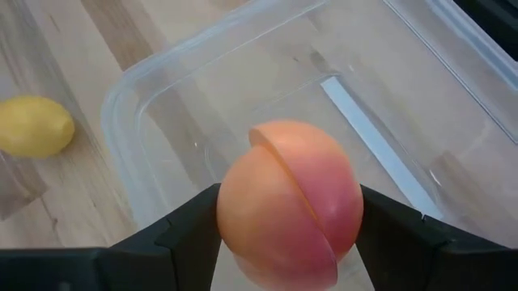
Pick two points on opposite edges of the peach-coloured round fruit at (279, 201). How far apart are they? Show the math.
Physical size ~ 4.7 cm
Edges: (225, 177), (356, 237)
Size in pixels = sqrt((356 - 225)**2 + (237 - 177)**2) = 144 px
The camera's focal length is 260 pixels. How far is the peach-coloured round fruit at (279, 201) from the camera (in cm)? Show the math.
Depth = focal length * physical size / size in pixels = 260 * 4.7 / 144 = 8.5 cm
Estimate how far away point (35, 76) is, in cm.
22.1
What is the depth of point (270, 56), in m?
0.20
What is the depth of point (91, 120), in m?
0.20
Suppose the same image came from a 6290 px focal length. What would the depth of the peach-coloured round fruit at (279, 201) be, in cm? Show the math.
Depth = focal length * physical size / size in pixels = 6290 * 4.7 / 144 = 205.3 cm
